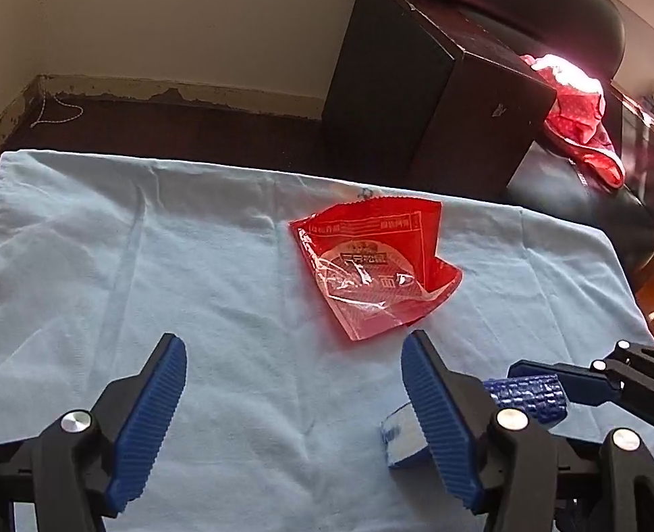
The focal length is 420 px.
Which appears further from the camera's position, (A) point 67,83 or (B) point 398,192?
(A) point 67,83

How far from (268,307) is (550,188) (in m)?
0.68

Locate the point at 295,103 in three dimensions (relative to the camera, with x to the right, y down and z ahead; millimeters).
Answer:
(-98, -522, 1266)

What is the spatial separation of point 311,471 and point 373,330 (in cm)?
8.2

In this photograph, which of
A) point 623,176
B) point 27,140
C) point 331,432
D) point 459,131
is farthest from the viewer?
point 27,140

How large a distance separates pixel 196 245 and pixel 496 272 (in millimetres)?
212

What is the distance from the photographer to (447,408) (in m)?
0.09

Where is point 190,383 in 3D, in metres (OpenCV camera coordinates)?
(-0.062, 0.056, 0.182)

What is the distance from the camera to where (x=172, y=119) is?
1.14 metres

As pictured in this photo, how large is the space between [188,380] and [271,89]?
1222 mm

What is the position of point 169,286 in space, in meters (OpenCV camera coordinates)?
(-0.084, 0.012, 0.212)

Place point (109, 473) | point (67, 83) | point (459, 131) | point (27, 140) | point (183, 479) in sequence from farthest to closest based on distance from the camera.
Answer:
point (67, 83), point (27, 140), point (459, 131), point (183, 479), point (109, 473)

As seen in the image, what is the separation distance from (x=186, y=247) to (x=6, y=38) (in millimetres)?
1084

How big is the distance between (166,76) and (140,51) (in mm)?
122

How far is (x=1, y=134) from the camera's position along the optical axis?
843 millimetres

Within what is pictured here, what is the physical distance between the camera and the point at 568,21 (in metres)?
0.90

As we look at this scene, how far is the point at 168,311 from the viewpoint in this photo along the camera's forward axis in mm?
202

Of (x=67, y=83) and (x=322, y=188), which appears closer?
(x=322, y=188)

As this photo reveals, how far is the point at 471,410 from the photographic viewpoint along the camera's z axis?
0.274 feet

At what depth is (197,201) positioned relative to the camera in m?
0.25

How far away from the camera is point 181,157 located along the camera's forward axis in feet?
3.40

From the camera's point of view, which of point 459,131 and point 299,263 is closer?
point 299,263

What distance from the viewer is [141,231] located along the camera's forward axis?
0.743 feet
